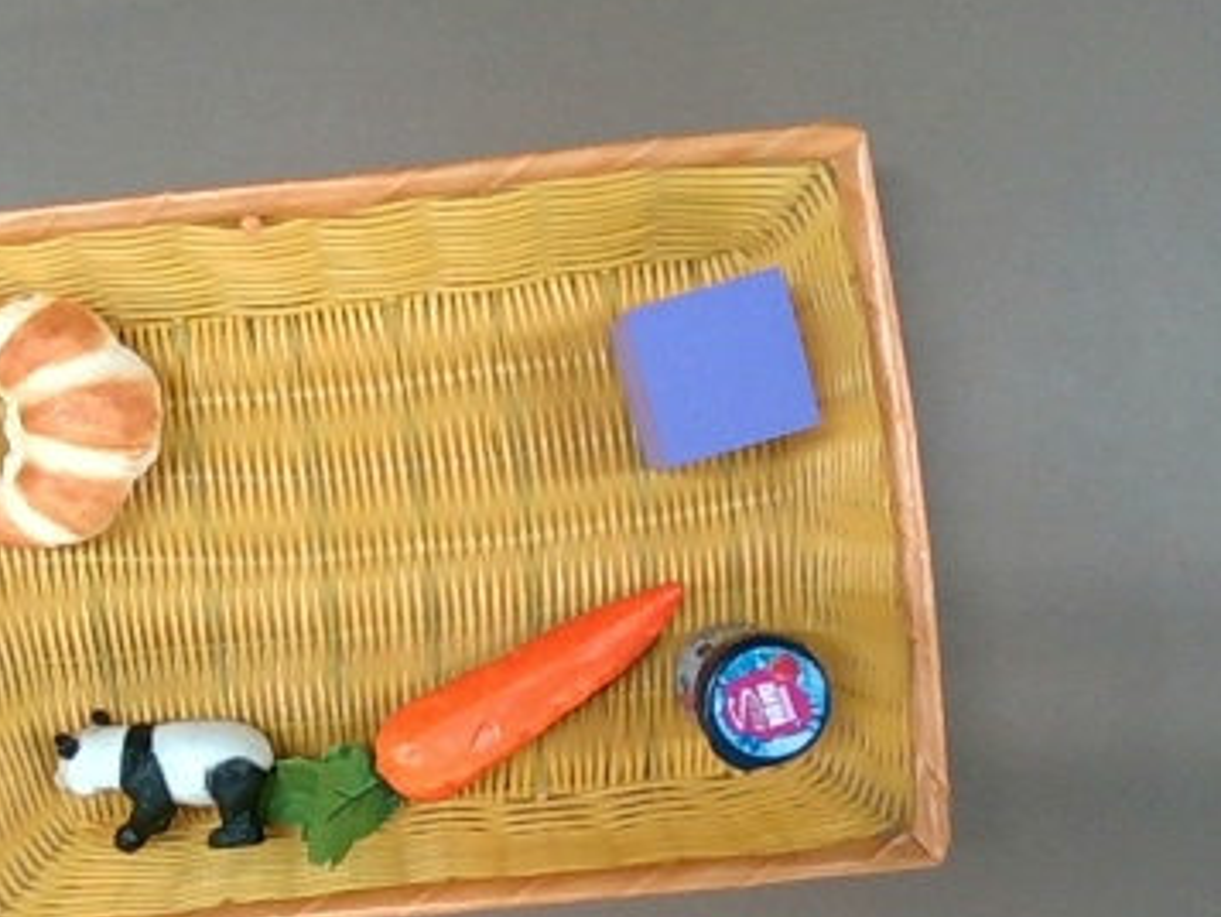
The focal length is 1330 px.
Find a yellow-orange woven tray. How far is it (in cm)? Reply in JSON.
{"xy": [398, 484], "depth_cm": 55.6}
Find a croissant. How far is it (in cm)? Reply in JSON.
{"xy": [76, 391], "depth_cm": 50.5}
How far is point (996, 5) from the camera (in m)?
0.544
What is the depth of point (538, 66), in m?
0.545
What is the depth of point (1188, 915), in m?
0.575
